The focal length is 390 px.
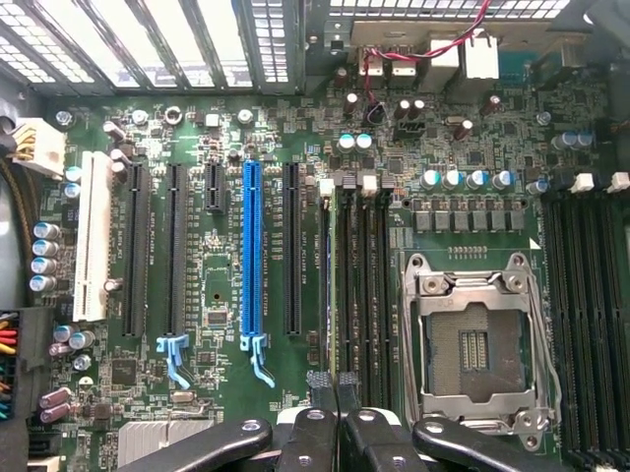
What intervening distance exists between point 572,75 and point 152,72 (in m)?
0.226

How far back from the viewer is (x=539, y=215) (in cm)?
21.6

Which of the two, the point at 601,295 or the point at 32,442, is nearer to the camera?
the point at 32,442

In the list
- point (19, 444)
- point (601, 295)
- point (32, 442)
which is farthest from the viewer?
point (601, 295)

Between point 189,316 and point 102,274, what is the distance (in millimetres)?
49

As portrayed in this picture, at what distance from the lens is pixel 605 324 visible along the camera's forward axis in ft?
0.684

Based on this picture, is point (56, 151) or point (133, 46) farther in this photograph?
point (56, 151)

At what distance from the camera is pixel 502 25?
0.192 m

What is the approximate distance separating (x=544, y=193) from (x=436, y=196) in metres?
0.060

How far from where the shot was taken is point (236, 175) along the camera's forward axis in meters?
0.214

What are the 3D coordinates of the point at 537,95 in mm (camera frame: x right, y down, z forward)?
(132, -85, 226)

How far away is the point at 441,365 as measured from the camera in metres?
0.202

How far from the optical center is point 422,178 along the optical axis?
0.212 metres

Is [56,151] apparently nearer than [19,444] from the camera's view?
No

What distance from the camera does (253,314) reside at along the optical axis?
0.654 feet

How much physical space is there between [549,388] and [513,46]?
184 mm

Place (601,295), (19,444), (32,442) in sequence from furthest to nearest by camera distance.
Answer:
(601,295) > (32,442) > (19,444)

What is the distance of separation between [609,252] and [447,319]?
0.101 meters

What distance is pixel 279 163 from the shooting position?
21.6cm

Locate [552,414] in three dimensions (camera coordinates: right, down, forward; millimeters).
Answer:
(125, 91, 200)

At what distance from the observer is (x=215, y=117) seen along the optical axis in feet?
0.709

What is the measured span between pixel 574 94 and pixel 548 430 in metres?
0.190

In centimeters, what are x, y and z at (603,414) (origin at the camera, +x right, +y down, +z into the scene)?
(15.3, 9.2, 20.3)
